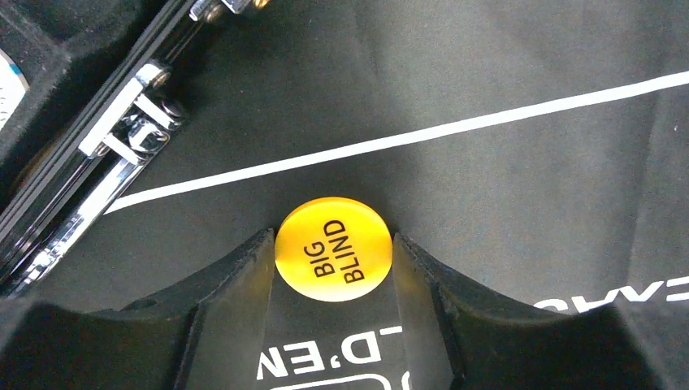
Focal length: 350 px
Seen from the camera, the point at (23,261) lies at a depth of 138 mm.
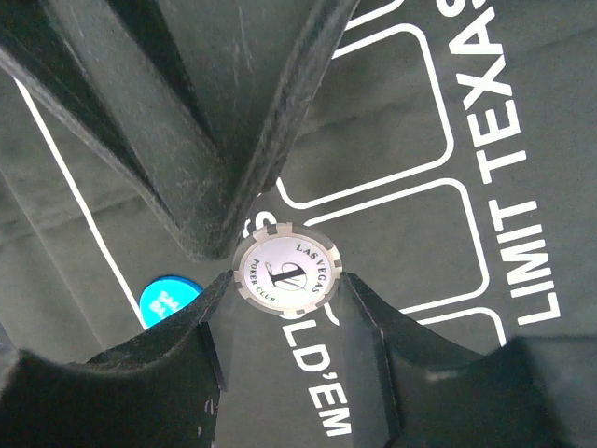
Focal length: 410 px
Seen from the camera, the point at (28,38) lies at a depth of 74 mm.
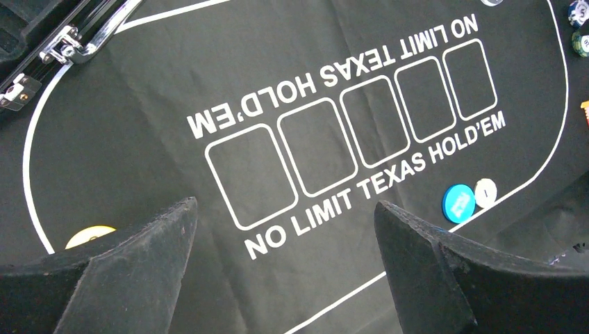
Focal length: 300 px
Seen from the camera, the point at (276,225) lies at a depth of 315 mm.
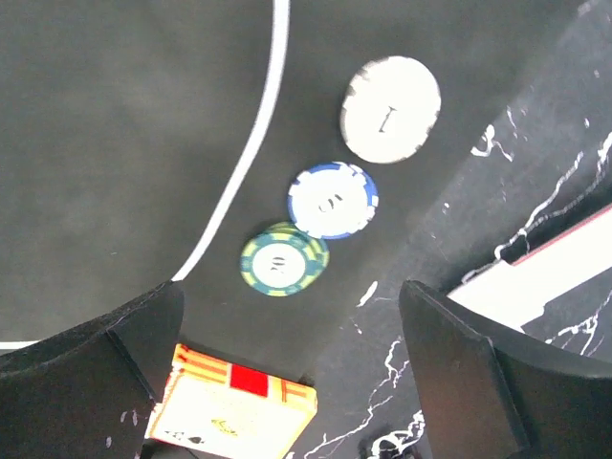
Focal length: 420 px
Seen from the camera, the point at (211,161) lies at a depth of 202 mm.
